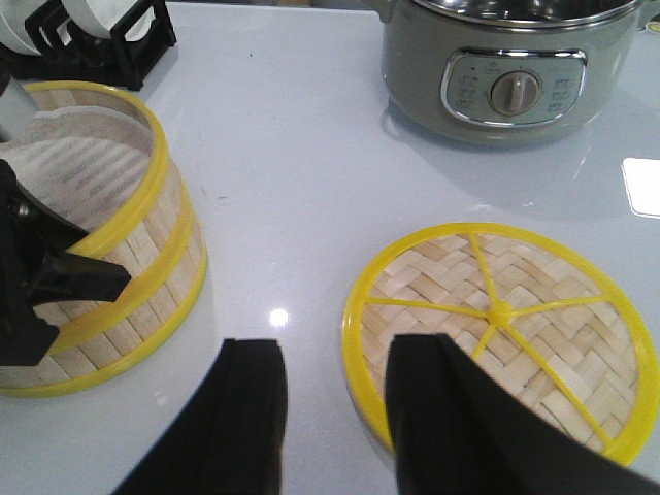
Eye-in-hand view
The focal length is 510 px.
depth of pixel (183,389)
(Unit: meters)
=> Around 0.37m
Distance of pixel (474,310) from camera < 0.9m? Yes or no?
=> Yes
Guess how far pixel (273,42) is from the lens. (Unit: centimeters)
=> Around 69cm
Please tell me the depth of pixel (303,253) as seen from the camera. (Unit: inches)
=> Around 18in
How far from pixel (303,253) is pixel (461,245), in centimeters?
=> Around 14cm
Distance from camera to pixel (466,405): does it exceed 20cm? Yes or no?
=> No
